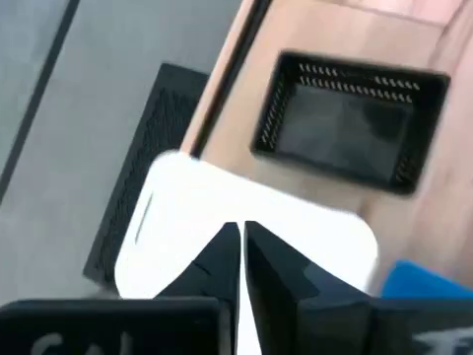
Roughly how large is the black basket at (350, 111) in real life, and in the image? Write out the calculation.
Physical span ≈ 15.9 cm
Edge pixels: (268, 91), (431, 137)
Apparent span = sqrt((431 - 268)^2 + (137 - 91)^2) = 169 px
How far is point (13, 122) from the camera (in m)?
1.777
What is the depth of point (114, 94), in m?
1.563
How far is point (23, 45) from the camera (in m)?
1.808
